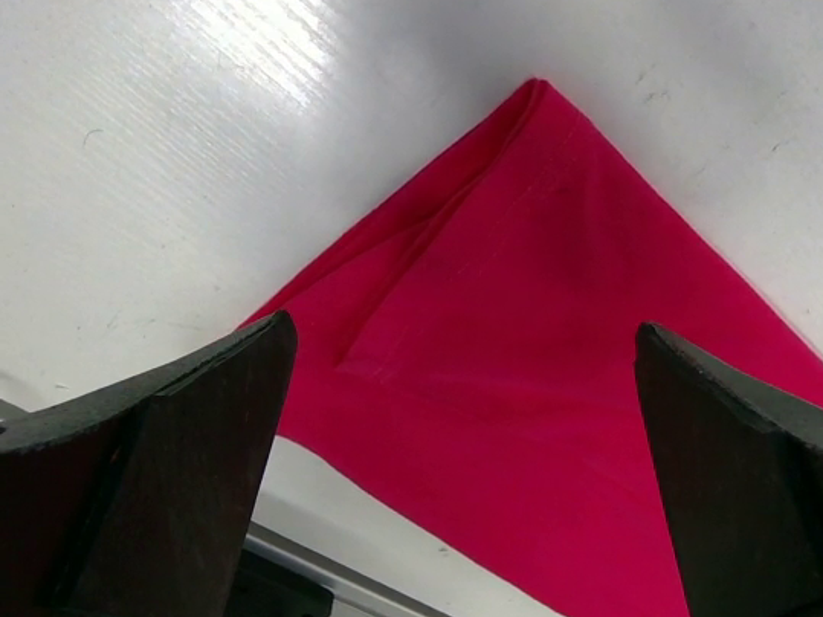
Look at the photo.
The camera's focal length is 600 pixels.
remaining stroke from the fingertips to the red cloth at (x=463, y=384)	0.039 m
